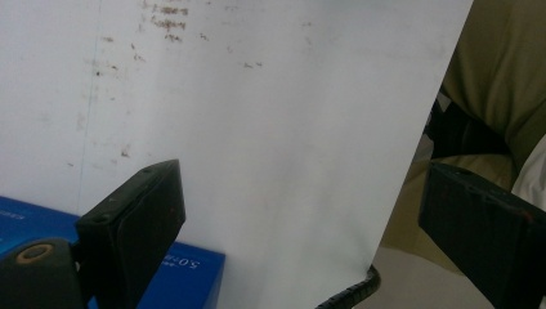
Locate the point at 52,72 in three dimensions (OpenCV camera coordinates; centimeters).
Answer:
(-20.3, -7.6, 25.4)

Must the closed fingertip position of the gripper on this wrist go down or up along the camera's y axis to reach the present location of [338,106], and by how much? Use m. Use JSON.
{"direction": "up", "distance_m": 0.050}

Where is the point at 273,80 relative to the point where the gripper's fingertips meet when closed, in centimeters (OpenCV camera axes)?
(-0.9, -7.2, 12.9)

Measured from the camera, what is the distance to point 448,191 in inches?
3.17

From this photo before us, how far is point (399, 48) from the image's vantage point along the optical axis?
23.1 centimetres

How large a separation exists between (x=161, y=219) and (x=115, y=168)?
225mm

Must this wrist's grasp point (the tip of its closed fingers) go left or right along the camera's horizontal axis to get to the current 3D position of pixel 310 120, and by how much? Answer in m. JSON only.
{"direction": "right", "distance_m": 0.024}

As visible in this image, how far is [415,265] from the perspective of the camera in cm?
54.6

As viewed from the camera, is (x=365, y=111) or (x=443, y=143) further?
(x=443, y=143)

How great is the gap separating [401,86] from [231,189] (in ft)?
0.579

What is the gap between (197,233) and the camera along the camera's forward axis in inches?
10.89

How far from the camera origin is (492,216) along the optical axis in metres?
0.067

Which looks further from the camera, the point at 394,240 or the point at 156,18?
the point at 394,240

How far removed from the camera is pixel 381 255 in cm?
55.3

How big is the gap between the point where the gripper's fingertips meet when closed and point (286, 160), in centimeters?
14.2

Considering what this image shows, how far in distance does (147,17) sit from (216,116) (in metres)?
0.102

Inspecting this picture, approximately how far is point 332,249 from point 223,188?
0.121 metres

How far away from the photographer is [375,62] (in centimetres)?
23.4

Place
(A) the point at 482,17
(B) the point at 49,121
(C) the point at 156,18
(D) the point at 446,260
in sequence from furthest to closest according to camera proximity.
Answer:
(D) the point at 446,260
(A) the point at 482,17
(B) the point at 49,121
(C) the point at 156,18

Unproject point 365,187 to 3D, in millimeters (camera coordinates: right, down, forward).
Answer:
(84, 29, 257)

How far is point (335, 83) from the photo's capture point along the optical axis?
0.786ft

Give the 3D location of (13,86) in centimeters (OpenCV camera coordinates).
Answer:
(-24.2, -6.4, 25.9)

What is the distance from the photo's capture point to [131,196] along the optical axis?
0.228 feet

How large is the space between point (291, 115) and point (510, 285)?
19.9 centimetres

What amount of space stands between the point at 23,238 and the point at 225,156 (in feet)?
0.594

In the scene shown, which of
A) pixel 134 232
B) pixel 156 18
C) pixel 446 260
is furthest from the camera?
pixel 446 260

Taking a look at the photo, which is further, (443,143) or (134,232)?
(443,143)
